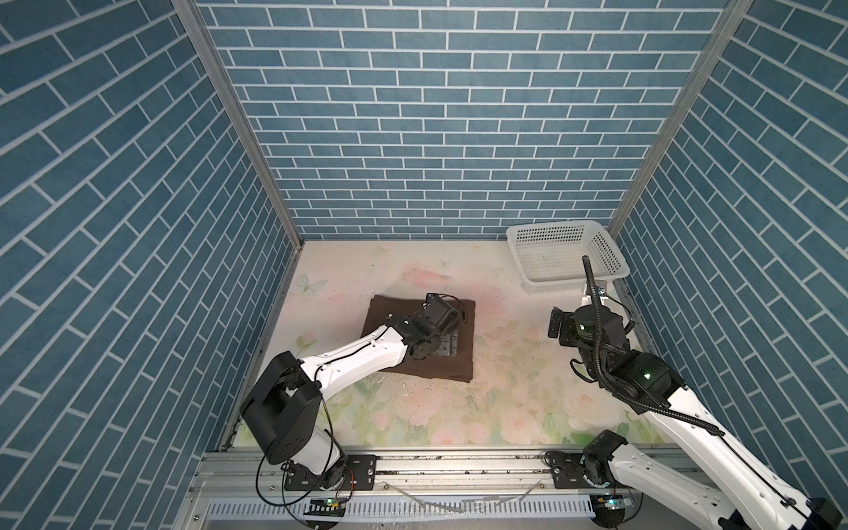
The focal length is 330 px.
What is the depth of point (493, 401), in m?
0.862
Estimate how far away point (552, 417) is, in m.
0.840
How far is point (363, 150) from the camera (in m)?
0.985
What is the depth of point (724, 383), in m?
0.765
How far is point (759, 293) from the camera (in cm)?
67.9
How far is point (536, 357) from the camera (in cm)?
94.5
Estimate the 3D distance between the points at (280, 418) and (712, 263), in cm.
97.2
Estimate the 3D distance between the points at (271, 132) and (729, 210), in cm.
119.8
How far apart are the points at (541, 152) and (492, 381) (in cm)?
69.4
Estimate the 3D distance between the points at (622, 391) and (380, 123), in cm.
85.9
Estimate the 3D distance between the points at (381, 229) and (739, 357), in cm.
108.1
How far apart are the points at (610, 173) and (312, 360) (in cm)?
103.8
